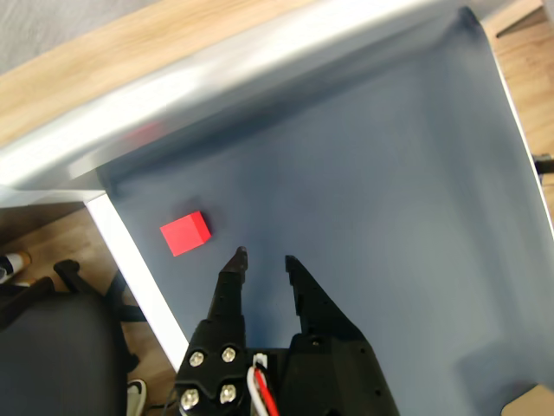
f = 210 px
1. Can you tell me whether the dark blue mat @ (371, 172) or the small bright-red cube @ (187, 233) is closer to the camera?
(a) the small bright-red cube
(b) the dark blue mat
a
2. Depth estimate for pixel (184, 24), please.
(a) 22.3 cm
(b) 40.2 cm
a
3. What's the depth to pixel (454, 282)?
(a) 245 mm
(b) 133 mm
a
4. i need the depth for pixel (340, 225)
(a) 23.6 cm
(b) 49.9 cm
a
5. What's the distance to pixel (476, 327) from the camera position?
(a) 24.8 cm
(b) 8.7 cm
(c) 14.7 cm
a
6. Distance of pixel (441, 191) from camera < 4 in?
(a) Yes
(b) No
b
